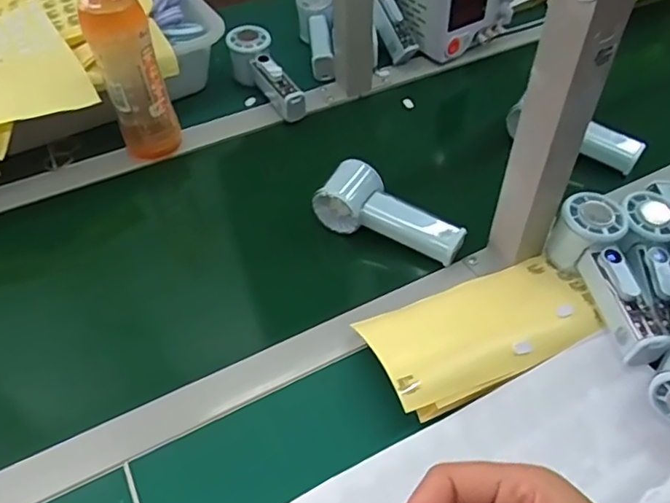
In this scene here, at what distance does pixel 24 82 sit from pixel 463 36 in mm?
537

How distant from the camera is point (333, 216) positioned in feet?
1.884

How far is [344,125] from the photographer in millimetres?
961

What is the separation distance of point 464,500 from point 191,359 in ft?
4.029

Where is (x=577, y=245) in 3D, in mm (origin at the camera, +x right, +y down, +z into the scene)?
(219, -6, 497)

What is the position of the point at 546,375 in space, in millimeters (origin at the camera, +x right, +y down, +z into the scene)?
(174, 101, 452)

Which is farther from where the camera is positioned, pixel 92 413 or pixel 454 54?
pixel 92 413

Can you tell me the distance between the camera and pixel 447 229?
1.761 feet

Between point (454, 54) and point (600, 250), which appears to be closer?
point (600, 250)

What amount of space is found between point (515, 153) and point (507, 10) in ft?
1.288

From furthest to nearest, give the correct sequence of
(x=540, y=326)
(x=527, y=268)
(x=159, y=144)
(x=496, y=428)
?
(x=159, y=144) > (x=527, y=268) > (x=540, y=326) > (x=496, y=428)

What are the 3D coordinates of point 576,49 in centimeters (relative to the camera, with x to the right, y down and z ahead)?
(16.3, -13.6, 37.4)

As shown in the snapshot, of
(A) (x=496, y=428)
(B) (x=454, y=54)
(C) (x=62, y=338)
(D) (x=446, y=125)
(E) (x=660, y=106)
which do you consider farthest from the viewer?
(C) (x=62, y=338)

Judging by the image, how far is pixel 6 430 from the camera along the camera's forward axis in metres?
1.185

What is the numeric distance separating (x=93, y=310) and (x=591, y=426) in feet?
3.488

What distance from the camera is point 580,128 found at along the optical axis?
43.2cm

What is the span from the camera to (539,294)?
490 mm

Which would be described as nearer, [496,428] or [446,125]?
[496,428]

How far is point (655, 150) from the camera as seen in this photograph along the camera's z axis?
3.705 feet

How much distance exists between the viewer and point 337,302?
1257 millimetres

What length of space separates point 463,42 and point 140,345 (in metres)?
0.974

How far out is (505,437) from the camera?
1.384 ft

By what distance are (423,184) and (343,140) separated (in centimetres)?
16.0
